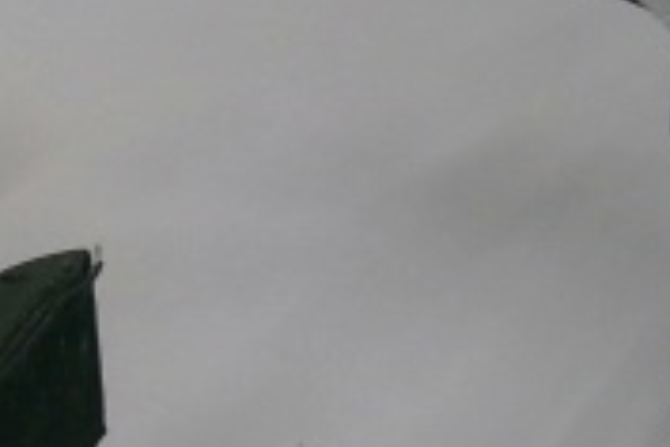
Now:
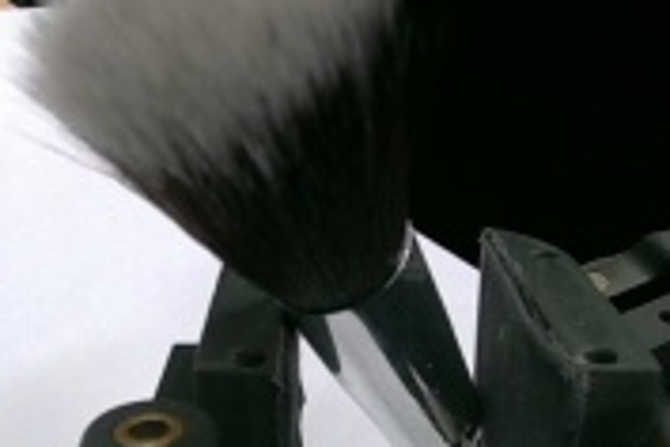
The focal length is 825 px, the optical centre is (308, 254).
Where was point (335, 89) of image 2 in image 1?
moved
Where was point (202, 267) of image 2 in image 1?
[476, 56]
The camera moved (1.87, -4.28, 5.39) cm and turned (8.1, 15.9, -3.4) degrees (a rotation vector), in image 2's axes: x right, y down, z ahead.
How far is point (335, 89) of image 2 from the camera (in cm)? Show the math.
Same point in image 1: it moved, so can't triangulate
Estimated depth ≈ 7.0 cm
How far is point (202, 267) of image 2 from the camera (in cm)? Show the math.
Same point in image 1: (476, 56)
Lens distortion: small
Without the rotation = (476, 56) rotated by (-8.1, -15.9, 3.4) degrees = (251, 182)
Disparity in y = 182 − 267 = -85 px
Pixels from centre = 182 − 254 = -72 px
Depth = (focal length × move down − pixels from centre × move ahead) / disparity = (825 × (-4.28) − (-72) × 5.39) / (-85) = (-3531 − (-388.08)) / (-85) = -3142.92 / (-85) = 37.0 cm
